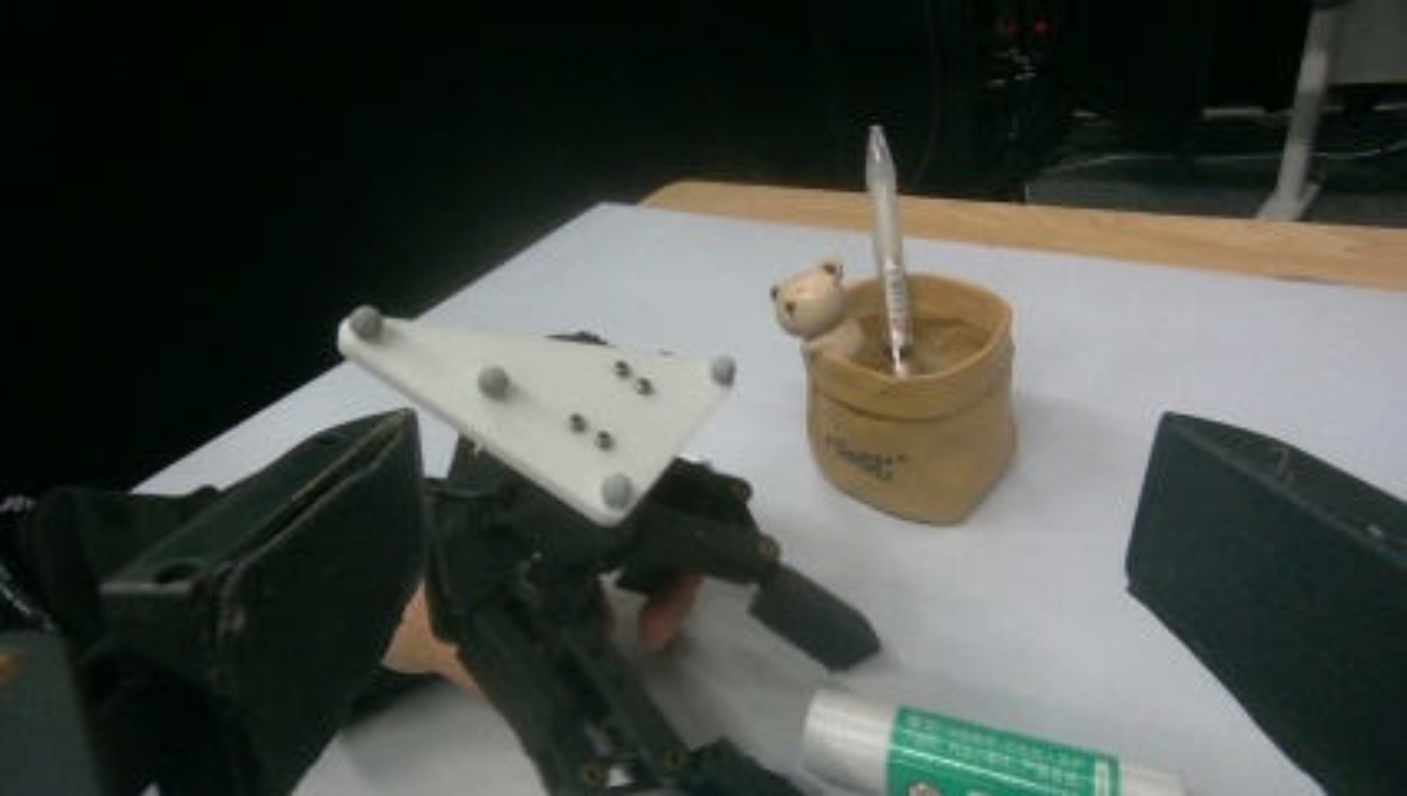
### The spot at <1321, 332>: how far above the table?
~0.0 centimeters

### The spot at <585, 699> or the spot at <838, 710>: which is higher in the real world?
the spot at <585, 699>

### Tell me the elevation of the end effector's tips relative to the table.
~15.9 centimeters

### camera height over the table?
~23.0 centimeters

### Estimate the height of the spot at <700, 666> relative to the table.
~0.0 centimeters

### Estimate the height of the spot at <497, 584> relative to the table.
~9.8 centimeters

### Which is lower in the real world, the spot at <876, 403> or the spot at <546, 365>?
the spot at <876, 403>

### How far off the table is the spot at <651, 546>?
~7.6 centimeters

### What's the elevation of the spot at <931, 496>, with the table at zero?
~1.9 centimeters

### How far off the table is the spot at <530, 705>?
~8.1 centimeters

